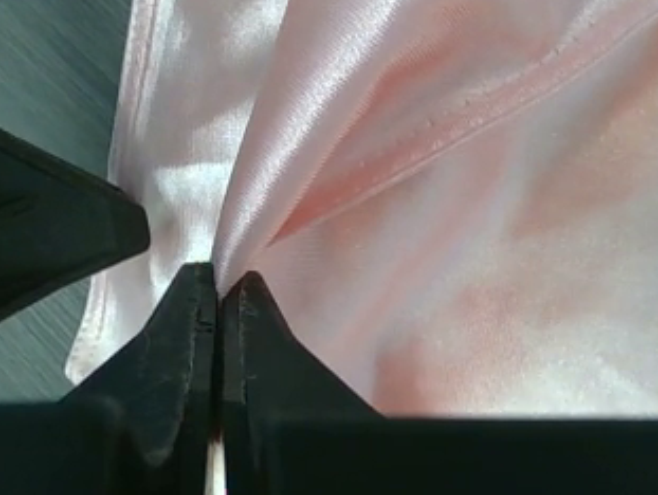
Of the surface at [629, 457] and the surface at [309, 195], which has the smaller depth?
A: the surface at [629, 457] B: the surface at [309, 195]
A
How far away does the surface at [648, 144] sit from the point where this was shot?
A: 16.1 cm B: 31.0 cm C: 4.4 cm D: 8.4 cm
A
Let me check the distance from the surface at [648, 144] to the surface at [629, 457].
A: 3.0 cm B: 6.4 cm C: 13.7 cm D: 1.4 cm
C
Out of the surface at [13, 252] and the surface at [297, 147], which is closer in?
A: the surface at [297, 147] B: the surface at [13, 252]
A
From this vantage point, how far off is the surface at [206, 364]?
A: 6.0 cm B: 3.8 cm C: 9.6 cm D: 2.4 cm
C
